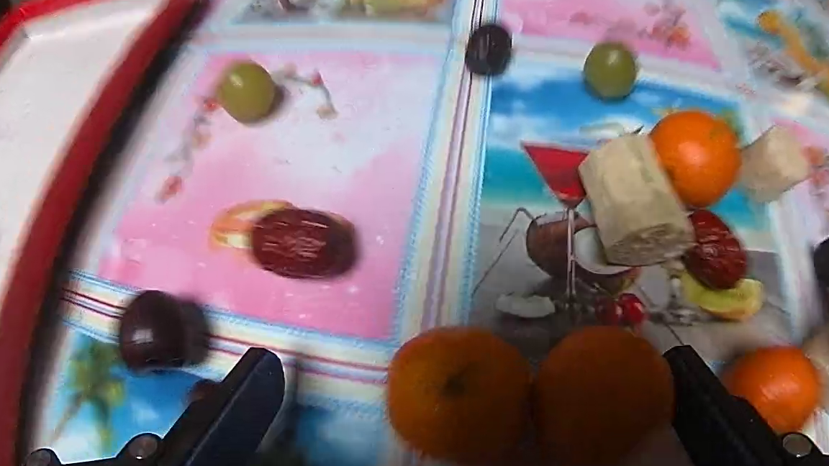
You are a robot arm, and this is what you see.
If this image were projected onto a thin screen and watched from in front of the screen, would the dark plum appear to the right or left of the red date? Left.
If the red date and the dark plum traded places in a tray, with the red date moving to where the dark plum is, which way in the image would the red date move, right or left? Left.
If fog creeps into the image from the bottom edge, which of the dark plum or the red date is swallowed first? The dark plum.
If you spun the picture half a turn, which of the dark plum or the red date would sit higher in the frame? The dark plum.
